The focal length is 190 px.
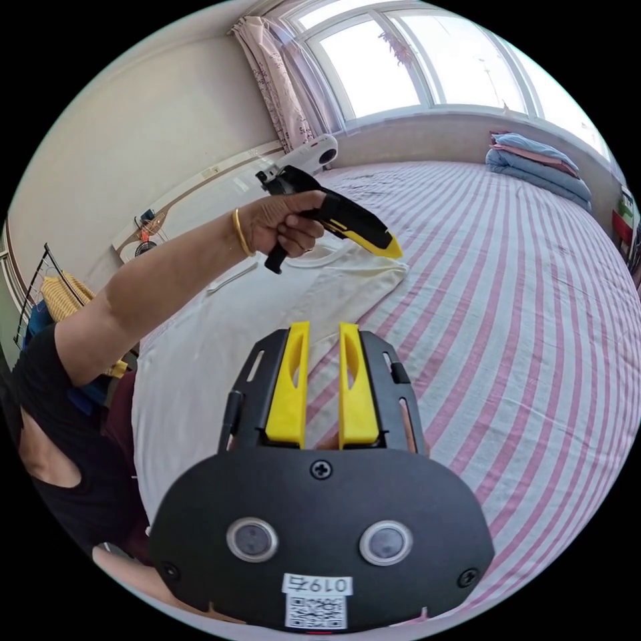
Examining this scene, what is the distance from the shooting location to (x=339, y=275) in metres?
0.371

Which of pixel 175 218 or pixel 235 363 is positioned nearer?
pixel 235 363

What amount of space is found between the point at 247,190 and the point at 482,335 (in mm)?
2379

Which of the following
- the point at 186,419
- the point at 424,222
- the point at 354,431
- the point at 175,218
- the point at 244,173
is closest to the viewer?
the point at 354,431

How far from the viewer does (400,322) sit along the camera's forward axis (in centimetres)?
25.7

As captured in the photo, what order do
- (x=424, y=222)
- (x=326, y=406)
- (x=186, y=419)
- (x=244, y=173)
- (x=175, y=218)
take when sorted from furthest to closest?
(x=244, y=173) → (x=175, y=218) → (x=424, y=222) → (x=186, y=419) → (x=326, y=406)

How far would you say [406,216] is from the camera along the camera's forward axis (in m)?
0.468

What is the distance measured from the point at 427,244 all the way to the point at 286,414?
0.434 meters

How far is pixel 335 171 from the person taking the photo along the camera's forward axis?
1595 millimetres

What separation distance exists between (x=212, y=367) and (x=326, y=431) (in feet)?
0.883

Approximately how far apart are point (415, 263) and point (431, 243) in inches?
3.37

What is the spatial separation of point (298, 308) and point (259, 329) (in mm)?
88

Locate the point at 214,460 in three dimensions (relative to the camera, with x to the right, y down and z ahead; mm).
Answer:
(-34, 42, 43)

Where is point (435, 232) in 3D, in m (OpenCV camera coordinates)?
(0.272, -0.226, 0.373)

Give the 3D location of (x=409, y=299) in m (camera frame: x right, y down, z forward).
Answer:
(0.138, -0.042, 0.279)

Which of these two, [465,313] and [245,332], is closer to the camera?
[465,313]

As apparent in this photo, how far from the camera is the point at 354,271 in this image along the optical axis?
363 millimetres

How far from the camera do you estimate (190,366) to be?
0.366 meters

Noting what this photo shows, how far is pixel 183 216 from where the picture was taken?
1.368 m

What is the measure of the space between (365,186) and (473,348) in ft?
3.262

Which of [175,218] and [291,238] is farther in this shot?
[175,218]

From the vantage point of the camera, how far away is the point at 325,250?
44.6 centimetres

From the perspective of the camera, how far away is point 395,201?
0.567 metres
